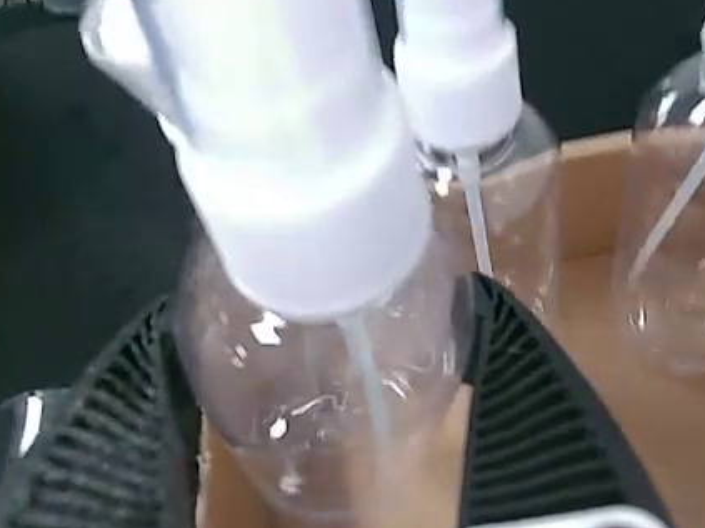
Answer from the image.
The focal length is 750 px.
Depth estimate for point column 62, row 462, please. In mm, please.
~90 millimeters

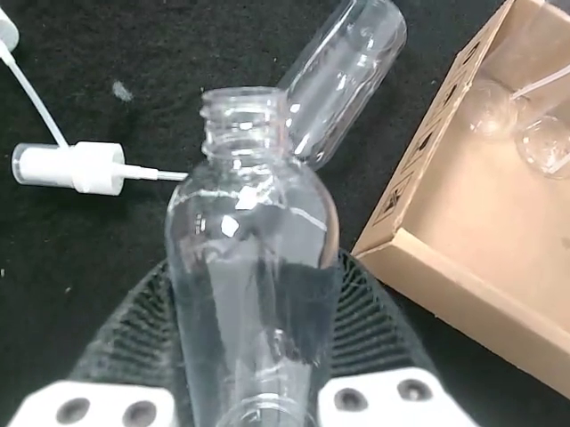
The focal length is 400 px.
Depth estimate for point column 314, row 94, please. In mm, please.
~182 millimeters

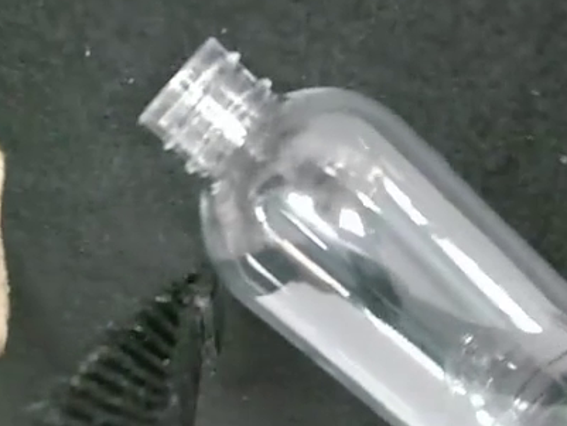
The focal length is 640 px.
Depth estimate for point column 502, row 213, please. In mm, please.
~128 millimeters

